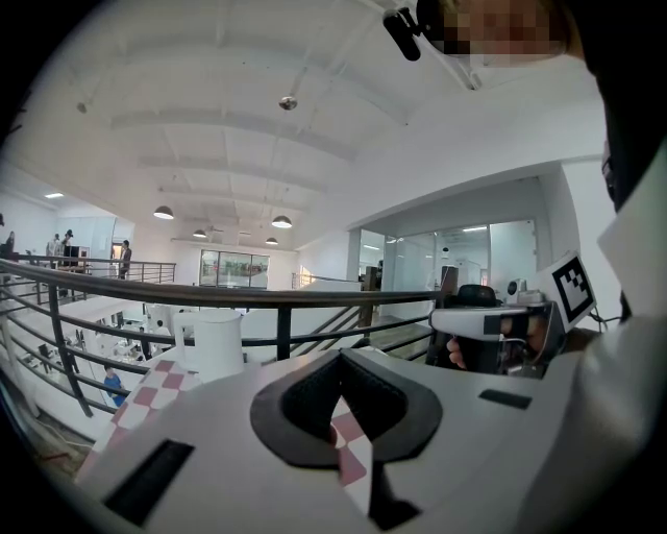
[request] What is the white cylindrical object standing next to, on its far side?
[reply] The dark metal railing
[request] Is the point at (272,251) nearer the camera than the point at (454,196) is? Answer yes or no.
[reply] No.
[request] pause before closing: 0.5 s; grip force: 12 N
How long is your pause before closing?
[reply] 0.5 s
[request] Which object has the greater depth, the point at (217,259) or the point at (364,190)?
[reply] The point at (217,259).
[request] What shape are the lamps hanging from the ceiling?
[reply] The hanging lamps are shaped like domes.
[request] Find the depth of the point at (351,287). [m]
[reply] 2.64m.
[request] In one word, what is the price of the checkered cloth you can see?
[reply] Unknown
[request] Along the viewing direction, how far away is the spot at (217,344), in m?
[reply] 0.34m.
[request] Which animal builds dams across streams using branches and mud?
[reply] The beaver
